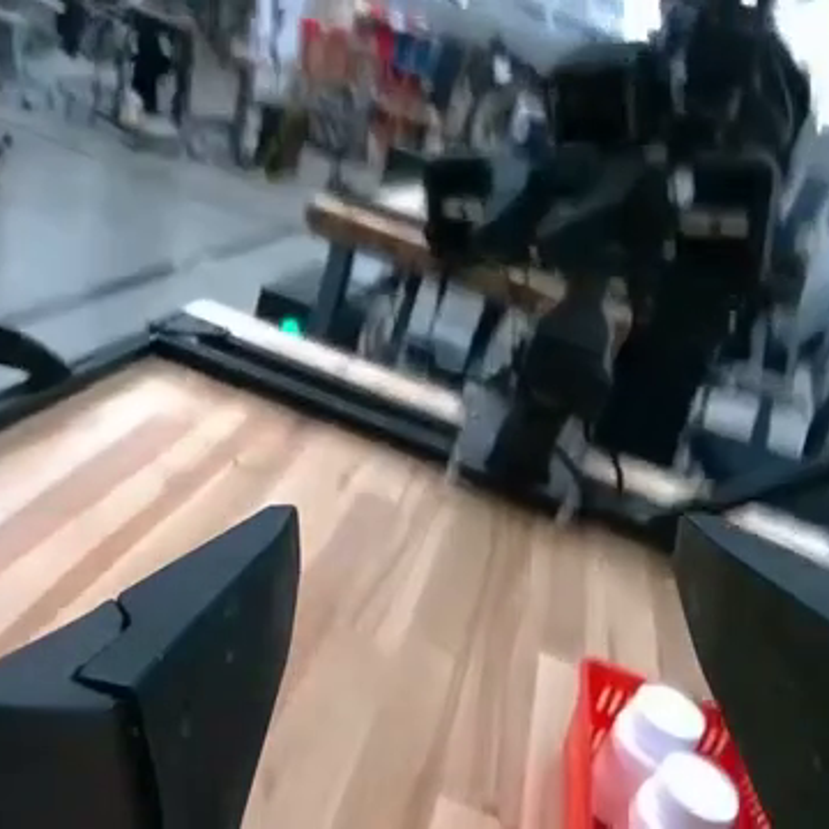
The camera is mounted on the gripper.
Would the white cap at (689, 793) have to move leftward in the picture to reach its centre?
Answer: yes
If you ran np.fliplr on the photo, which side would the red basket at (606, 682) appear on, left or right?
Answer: left
